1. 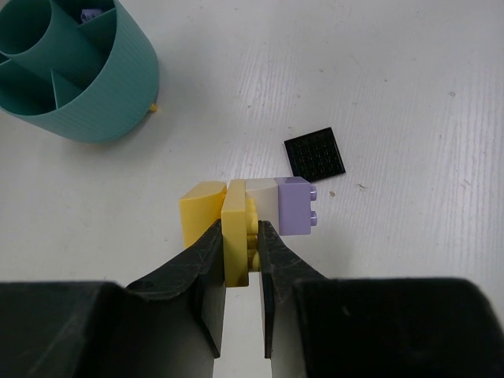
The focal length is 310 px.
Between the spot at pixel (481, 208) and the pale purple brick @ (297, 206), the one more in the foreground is the pale purple brick @ (297, 206).
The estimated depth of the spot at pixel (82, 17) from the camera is 284 millimeters.
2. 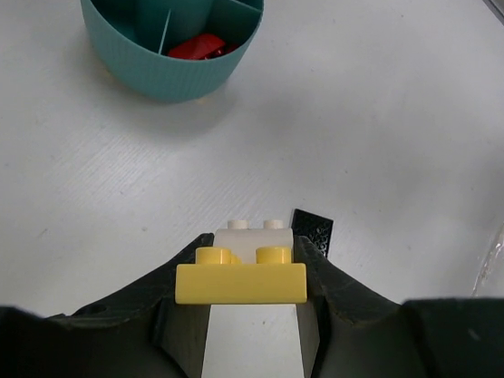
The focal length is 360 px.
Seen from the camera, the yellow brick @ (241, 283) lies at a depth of 86 millimeters.
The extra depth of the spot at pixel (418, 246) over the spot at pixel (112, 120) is 89 millimeters.
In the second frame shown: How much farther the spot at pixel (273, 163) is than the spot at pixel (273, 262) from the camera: 292 millimeters.
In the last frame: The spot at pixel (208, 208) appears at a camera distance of 355 millimeters.
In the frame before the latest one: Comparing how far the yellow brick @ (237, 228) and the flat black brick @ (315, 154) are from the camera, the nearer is the yellow brick.
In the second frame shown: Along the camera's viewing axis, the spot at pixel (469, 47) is 552 millimeters out.
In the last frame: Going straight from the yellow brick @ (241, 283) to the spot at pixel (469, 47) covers 631 millimeters.
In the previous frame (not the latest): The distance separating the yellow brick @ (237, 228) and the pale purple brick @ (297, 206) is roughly 72 millimeters.
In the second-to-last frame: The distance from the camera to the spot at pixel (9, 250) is 357 millimeters.
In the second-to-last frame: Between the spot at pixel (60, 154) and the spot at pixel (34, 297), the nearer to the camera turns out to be the spot at pixel (34, 297).
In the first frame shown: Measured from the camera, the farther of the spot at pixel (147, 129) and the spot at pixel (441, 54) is the spot at pixel (147, 129).
